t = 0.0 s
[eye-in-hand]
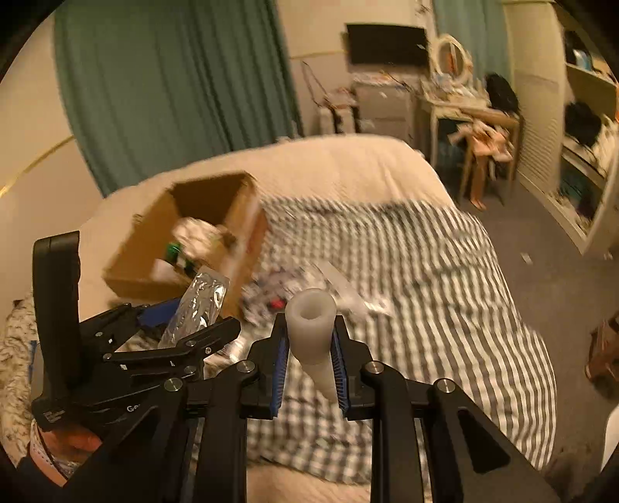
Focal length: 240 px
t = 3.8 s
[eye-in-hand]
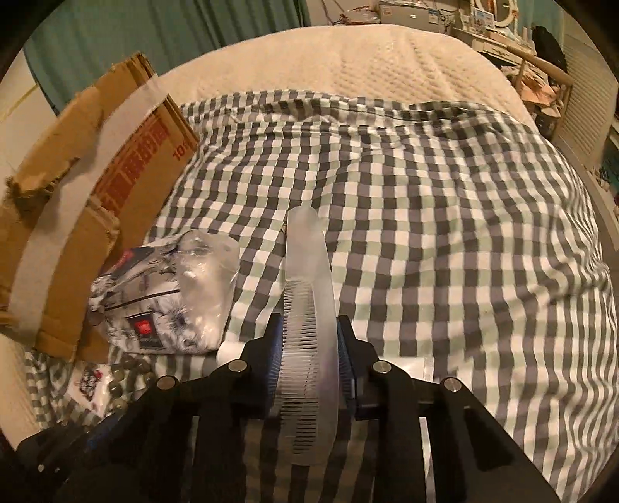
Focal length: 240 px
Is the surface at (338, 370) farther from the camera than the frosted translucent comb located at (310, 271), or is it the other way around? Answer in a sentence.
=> Of the two, the surface at (338, 370) and the frosted translucent comb located at (310, 271), the farther is the frosted translucent comb located at (310, 271).
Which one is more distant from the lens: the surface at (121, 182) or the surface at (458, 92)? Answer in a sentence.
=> Between the surface at (458, 92) and the surface at (121, 182), the one that lies farther from the camera is the surface at (458, 92).
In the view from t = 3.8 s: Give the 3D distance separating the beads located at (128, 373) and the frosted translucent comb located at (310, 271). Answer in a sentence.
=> The actual distance between the beads located at (128, 373) and the frosted translucent comb located at (310, 271) is close to 16.1 centimetres.
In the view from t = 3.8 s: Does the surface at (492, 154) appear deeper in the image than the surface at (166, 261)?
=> yes
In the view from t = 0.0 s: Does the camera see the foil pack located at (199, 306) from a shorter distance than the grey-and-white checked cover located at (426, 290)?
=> yes
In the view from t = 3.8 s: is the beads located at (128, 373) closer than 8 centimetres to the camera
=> no
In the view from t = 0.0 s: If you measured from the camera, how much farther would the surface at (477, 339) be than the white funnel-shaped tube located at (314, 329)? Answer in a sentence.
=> Relative to the camera, the surface at (477, 339) is deeper than the white funnel-shaped tube located at (314, 329) by 14.2 centimetres.
